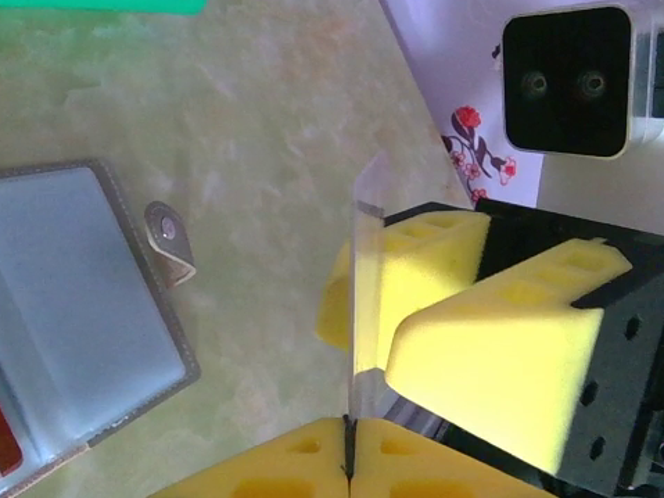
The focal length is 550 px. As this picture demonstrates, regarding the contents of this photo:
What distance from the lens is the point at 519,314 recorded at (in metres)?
0.105

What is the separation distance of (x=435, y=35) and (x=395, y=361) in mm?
591

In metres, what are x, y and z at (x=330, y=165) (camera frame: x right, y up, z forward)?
(-0.001, 0.060, 0.391)

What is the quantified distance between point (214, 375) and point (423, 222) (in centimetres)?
13.5

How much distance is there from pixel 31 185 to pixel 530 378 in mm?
185

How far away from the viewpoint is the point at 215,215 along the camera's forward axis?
0.283 meters

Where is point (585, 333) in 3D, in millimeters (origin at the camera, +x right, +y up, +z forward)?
(49, -16, 103)

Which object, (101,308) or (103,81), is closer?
(101,308)

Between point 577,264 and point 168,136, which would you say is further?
point 168,136

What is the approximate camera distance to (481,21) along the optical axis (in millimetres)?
597

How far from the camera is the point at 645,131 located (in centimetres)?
15.0

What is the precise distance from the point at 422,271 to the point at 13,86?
18.2 centimetres

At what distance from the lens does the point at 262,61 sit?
14.48 inches

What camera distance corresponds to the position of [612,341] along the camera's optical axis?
4.28 inches

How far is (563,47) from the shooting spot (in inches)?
6.02

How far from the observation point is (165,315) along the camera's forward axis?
0.763ft

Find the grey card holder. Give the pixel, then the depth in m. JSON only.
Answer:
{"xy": [111, 398], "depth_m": 0.200}

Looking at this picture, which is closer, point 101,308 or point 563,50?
point 563,50
